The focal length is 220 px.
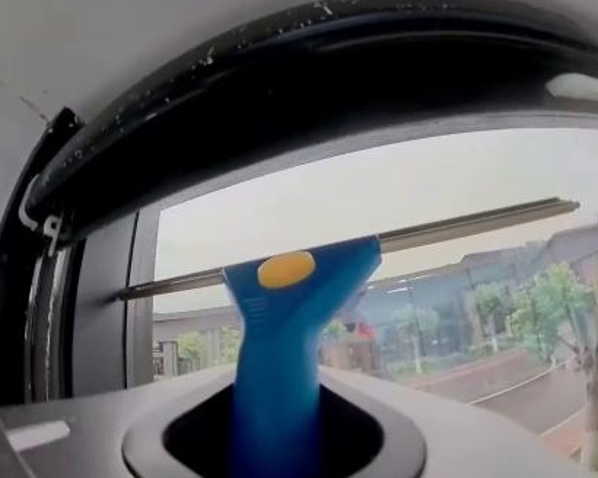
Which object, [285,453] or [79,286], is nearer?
[285,453]

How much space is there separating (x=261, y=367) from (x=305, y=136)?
3.59 inches

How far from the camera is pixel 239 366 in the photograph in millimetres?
74

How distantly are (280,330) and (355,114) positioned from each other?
8.9 cm

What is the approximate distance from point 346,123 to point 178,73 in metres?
0.076

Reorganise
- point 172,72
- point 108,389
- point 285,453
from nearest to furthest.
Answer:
1. point 285,453
2. point 172,72
3. point 108,389

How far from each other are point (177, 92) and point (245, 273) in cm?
8.8

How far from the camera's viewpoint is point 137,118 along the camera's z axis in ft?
0.269

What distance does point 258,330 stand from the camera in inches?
3.16

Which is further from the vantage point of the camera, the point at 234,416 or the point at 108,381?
the point at 108,381

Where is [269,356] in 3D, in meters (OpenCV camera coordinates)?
(-0.011, 0.043, 0.074)

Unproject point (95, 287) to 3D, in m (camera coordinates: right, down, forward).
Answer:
(-0.174, 0.039, 0.141)

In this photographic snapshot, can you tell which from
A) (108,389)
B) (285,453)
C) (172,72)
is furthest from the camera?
(108,389)

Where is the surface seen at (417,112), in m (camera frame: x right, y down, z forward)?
(0.049, -0.052, 0.079)

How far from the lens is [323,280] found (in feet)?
0.310

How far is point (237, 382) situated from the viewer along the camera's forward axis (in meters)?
0.071

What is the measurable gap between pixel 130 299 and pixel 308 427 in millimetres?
193

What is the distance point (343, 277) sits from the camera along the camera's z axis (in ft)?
0.320

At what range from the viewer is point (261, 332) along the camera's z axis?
0.079 m

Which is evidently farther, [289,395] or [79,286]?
[79,286]

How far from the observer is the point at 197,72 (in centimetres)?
7.6

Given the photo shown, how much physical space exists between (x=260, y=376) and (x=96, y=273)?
179 millimetres

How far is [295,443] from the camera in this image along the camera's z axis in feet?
0.187
